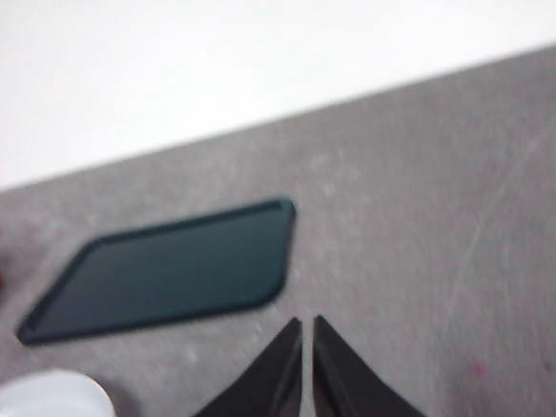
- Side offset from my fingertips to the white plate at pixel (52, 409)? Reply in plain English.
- Probably 188 mm to the left.
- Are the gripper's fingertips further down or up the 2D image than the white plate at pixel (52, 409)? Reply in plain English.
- In the 2D image, the gripper's fingertips appear further up.
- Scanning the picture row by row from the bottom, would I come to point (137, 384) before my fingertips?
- Yes.
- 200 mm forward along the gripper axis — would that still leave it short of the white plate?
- no
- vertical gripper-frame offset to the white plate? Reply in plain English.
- You need 169 mm down.
